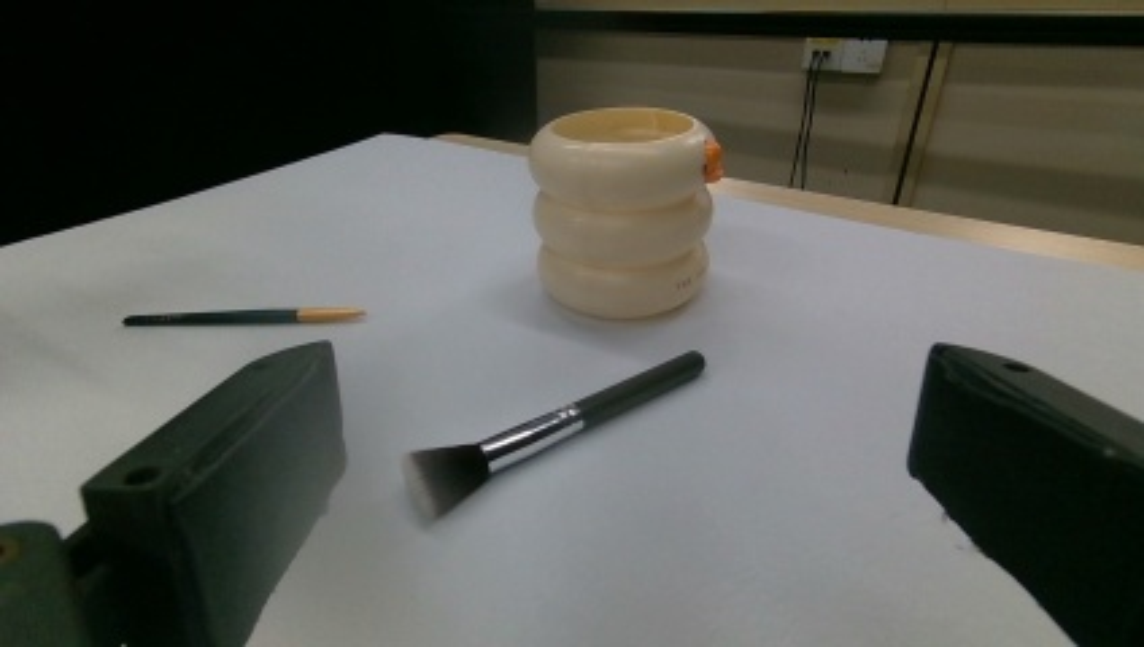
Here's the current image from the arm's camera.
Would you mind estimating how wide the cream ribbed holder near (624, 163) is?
~0.095 m

